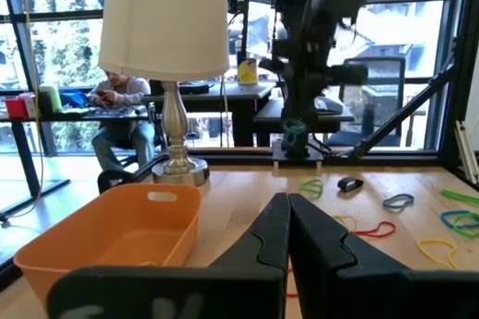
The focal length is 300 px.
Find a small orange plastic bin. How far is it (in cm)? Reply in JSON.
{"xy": [134, 228], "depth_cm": 46.4}
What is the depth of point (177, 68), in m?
0.528
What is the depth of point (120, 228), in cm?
45.0
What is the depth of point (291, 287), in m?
0.348
